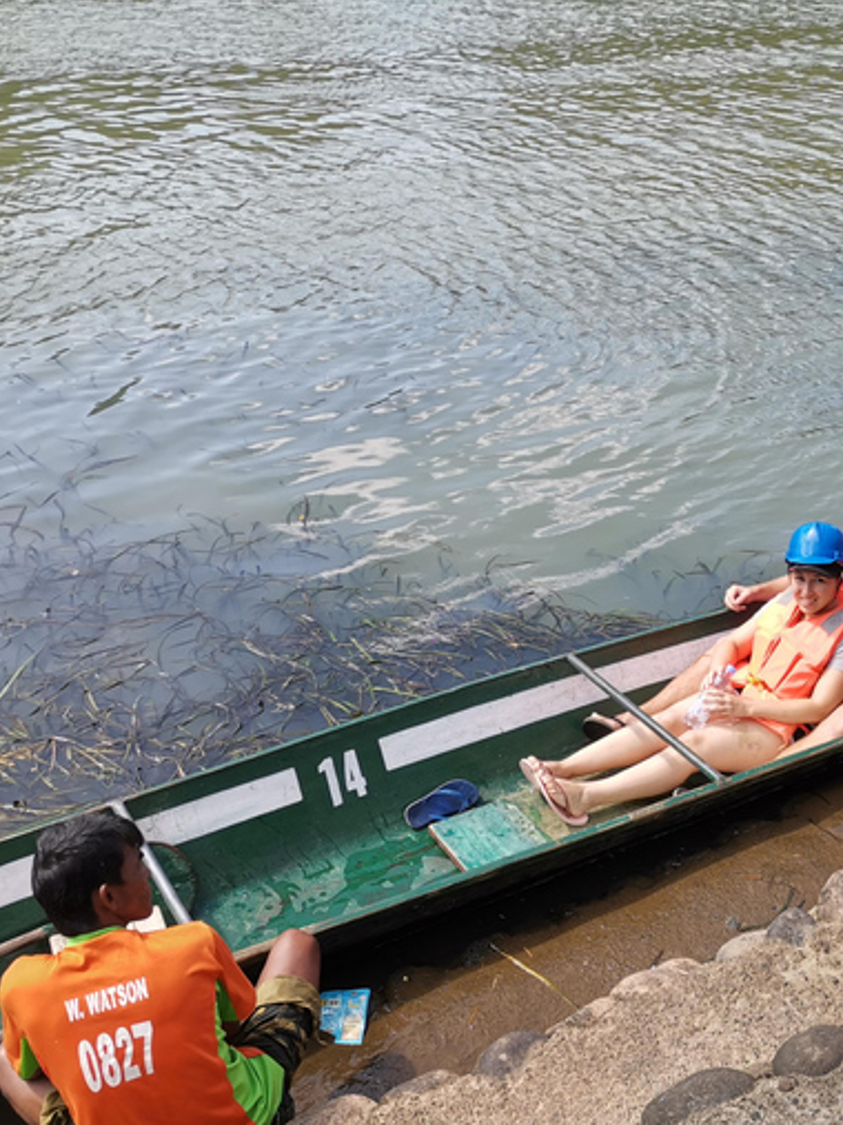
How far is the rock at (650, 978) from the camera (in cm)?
530.5
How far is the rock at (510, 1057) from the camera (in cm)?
508.0
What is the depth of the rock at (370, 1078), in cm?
517.6
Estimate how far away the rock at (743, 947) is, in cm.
568.8
